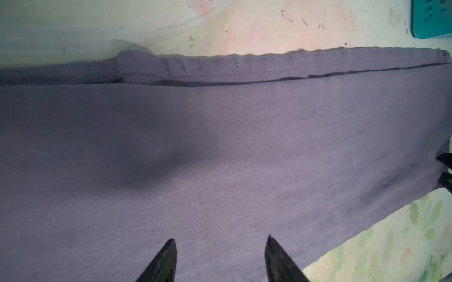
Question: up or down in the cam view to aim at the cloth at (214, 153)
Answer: up

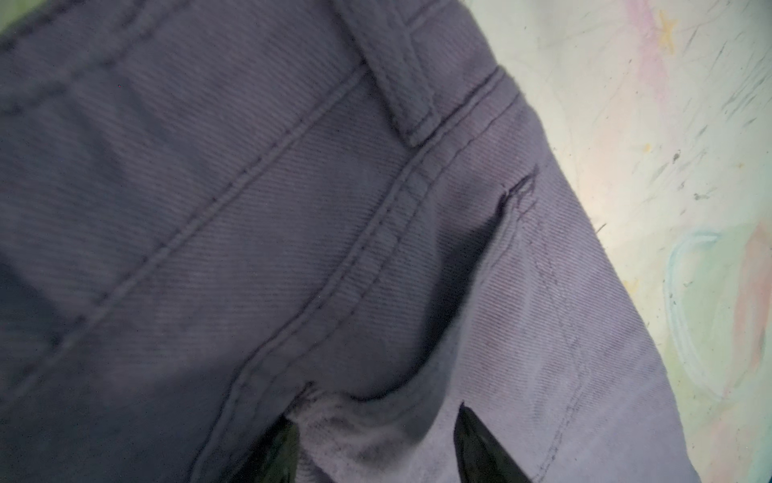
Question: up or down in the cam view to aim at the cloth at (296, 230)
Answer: up

